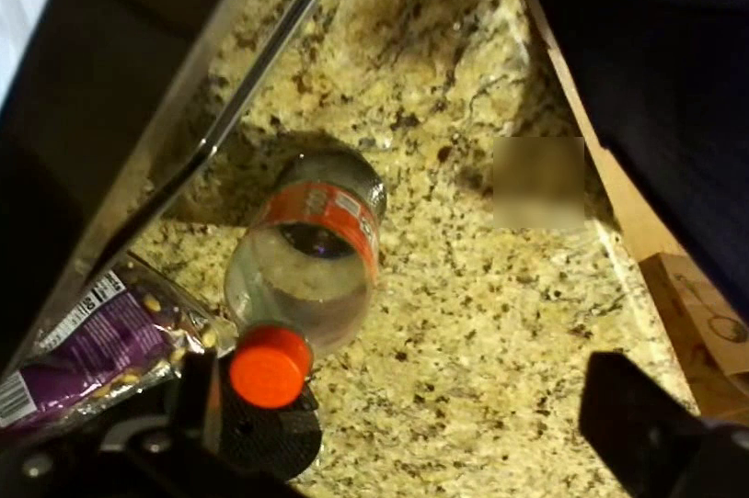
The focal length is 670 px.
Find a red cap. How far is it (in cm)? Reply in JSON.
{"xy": [271, 358], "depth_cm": 25.8}
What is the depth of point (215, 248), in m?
0.50
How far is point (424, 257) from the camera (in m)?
0.47
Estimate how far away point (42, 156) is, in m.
0.16
